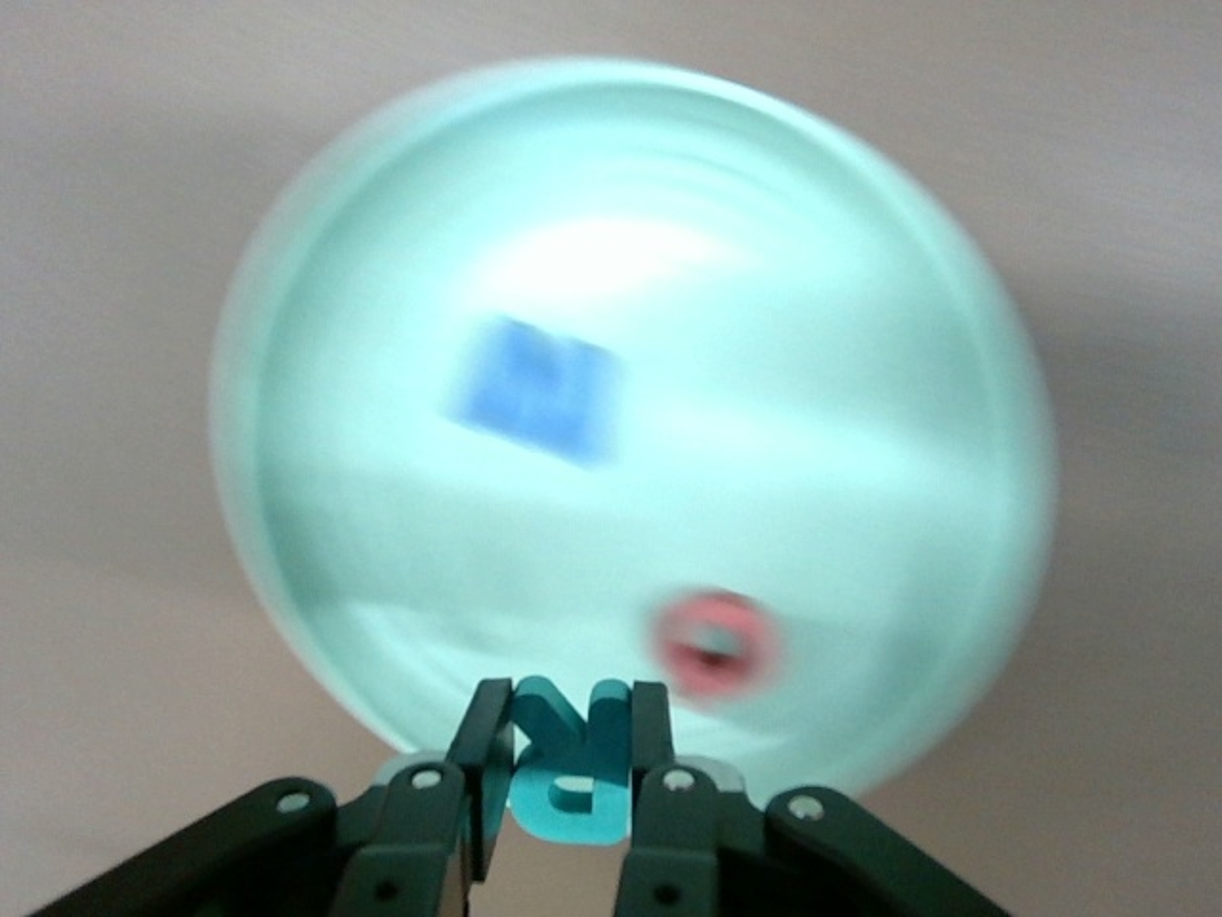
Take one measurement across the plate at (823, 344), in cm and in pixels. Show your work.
Real size ≈ 23.5 cm
Opposite edges: (212, 365), (1052, 476)
Size in pixels = √((1052 - 212)² + (476 - 365)²) = 847 px
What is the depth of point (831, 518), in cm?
19.5
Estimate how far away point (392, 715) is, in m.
0.22
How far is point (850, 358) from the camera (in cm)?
18.0
